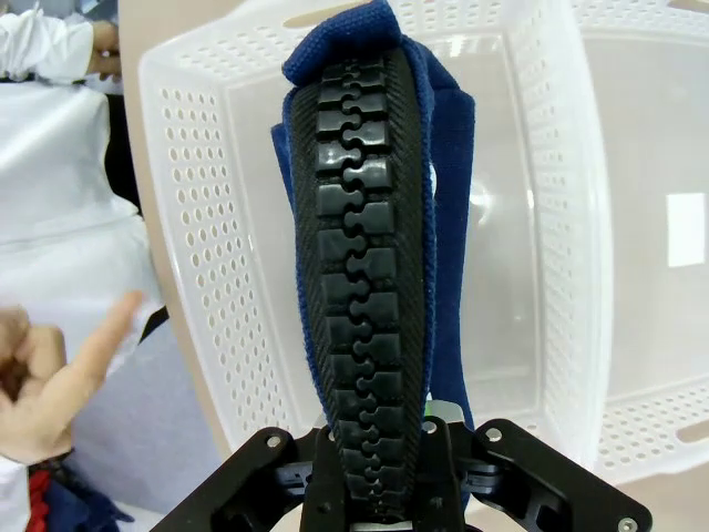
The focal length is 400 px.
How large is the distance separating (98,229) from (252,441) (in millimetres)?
321

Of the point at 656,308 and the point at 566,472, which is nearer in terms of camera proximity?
the point at 566,472

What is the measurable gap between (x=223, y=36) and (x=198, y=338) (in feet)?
0.531

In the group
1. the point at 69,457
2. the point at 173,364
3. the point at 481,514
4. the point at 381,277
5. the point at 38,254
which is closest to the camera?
the point at 381,277

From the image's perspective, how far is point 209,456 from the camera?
1581 mm

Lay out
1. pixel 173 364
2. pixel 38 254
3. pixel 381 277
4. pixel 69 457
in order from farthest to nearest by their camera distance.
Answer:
pixel 69 457 → pixel 173 364 → pixel 38 254 → pixel 381 277

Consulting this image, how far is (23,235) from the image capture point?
243 millimetres

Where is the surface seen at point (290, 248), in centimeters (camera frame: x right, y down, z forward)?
(-4.3, -1.5, 26.1)

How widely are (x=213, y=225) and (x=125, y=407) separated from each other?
72.26 inches

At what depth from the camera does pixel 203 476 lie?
1.638 meters

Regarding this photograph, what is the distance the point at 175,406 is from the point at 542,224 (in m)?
1.689

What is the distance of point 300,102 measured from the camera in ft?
0.226

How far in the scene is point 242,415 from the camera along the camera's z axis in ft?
0.768

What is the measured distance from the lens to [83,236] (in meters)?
0.307

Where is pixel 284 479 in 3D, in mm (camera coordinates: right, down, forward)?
(-20, 57, 99)

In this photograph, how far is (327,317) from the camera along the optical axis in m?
0.067

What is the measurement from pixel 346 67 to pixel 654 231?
25.1cm

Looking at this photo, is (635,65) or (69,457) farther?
(69,457)

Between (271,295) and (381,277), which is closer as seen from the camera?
(381,277)

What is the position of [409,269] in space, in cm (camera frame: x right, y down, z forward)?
(0.8, 0.0, 6.5)

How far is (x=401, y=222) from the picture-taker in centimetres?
6.3

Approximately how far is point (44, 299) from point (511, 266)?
0.355 metres

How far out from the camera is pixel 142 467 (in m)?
1.726
